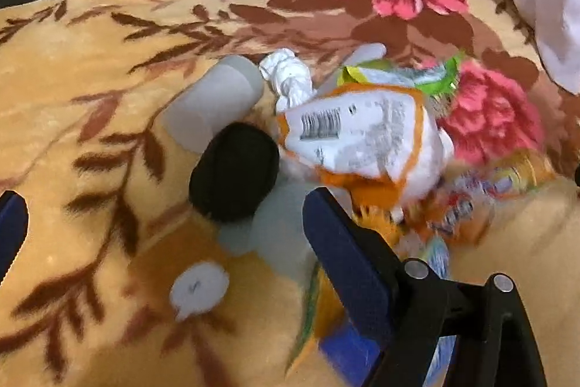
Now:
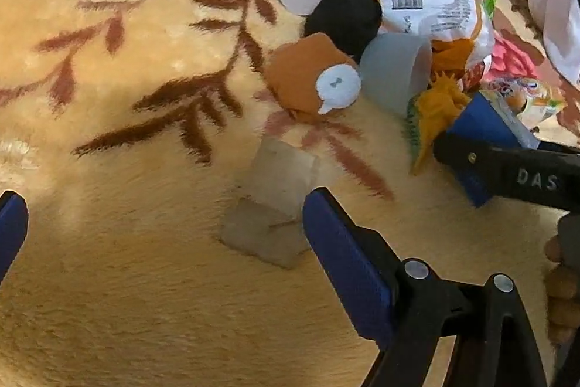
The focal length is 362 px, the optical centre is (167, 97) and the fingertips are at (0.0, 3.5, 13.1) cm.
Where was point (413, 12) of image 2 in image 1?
[326, 142]
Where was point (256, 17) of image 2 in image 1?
[141, 172]
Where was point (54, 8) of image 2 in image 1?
out of view
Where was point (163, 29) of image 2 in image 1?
[40, 214]
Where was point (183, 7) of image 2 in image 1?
[63, 178]
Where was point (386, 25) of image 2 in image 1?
[295, 157]
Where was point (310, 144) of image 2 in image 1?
[172, 346]
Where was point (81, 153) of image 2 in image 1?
out of view
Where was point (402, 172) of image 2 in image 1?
[271, 375]
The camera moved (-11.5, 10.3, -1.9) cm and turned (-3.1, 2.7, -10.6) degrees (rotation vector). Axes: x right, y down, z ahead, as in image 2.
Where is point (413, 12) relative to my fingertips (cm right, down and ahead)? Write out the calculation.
Match in image 1: (326, 142)
Lens distortion: too large to triangulate
Estimated depth ≈ 23.8 cm
Right of the camera ≈ 20.0 cm
Down from the camera ≈ -7.0 cm
From the fingertips = (right, down, depth) − fingertips = (20.0, -7.0, 23.8) − (0.0, 3.5, 13.1) = (20.0, -10.5, 10.7) cm
Between the fingers? no
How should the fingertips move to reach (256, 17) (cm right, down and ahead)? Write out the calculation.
Match in image 1: (141, 172)
Lens distortion: small
Without the rotation = (141, 172) rotated by (3.1, -2.7, 10.6) degrees = (113, 145)
Parallax in x = 113 − 256 = -143 px
Pixels from centre = 113 − 167 = -54 px
Depth = (focal length × move right − pixels from centre × move ahead) ÷ parallax = (362 × (-11.5) − (-54) × (-1.9)) ÷ (-143) = (-4163 − 102.6) ÷ (-143) = -4265.6 ÷ (-143) = 29.8 cm
Right of the camera ≈ 7.6 cm
Down from the camera ≈ -6.9 cm
From the fingertips = (right, down, depth) − fingertips = (7.6, -6.9, 29.8) − (0.0, 3.5, 13.1) = (7.6, -10.4, 16.7) cm
Between the fingers? no
